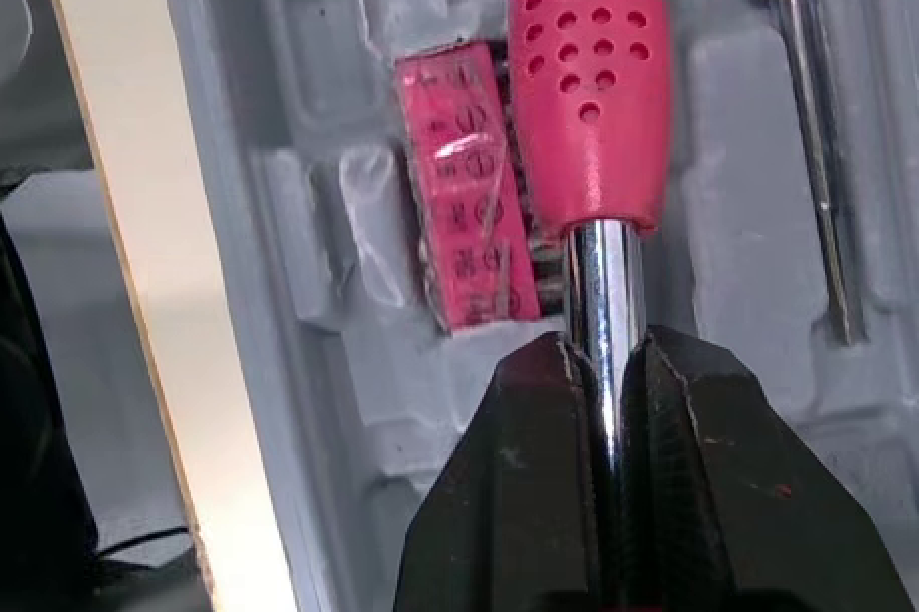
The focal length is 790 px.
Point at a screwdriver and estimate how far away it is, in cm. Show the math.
Pixel: (588, 15)
Edges: (535, 209), (661, 204)
Size in the image = sqrt((661 - 535)^2 + (209 - 204)^2) = 126 px
True size ≈ 1.7 cm
Depth = focal length * true size / size in the image = 790 * 1.7 / 126 = 10.7 cm
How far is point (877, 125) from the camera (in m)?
0.121
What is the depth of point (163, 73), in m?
0.153
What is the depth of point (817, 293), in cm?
12.4
